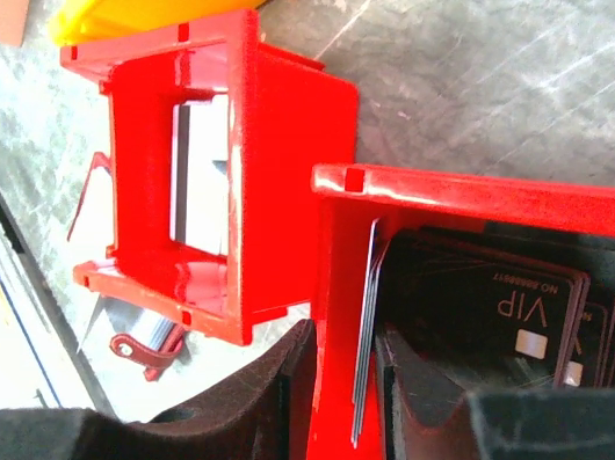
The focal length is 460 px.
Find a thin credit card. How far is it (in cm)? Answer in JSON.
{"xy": [501, 307], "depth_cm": 15.5}
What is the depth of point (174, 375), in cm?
34.7
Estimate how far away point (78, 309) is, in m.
0.431
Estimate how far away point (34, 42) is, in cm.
41.3
